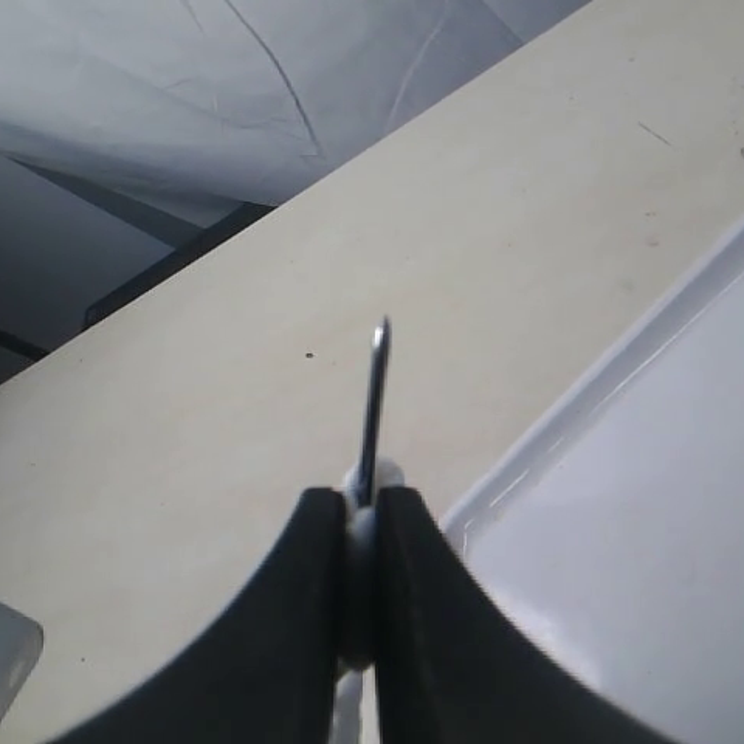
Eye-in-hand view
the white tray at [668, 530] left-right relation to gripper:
right
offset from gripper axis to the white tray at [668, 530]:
13.3 centimeters right / 11.9 centimeters down
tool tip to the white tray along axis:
17.6 centimeters
